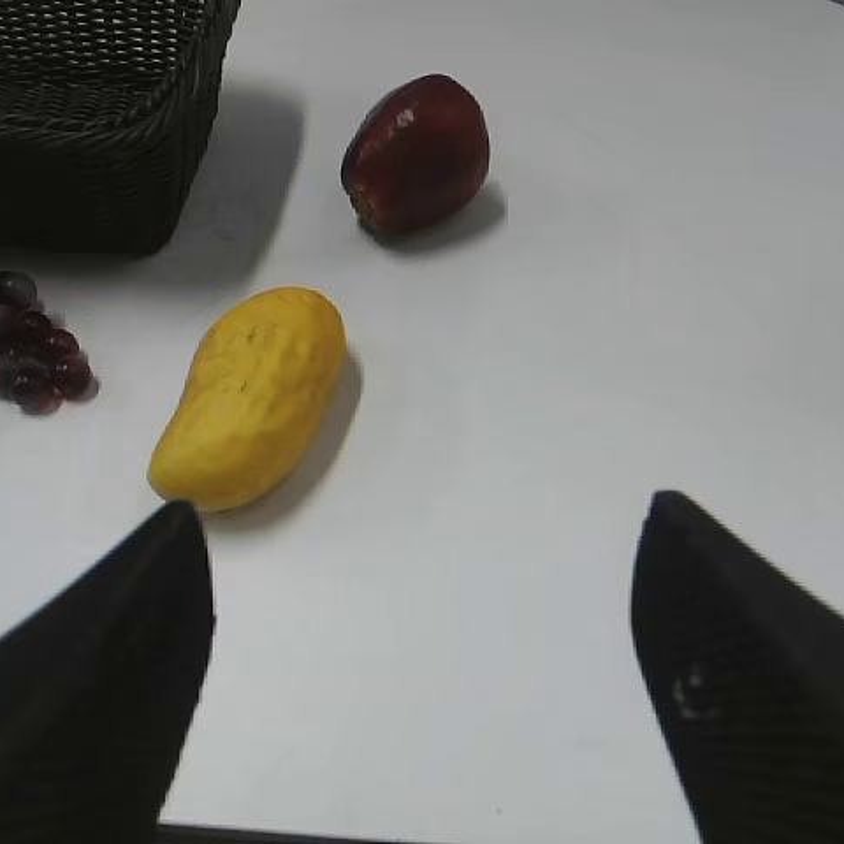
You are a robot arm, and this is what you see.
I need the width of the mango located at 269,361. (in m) The mango located at 269,361: about 0.060 m.
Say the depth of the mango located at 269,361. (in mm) I'd estimate 364 mm.
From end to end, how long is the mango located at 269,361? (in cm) Looks like 10.8 cm.
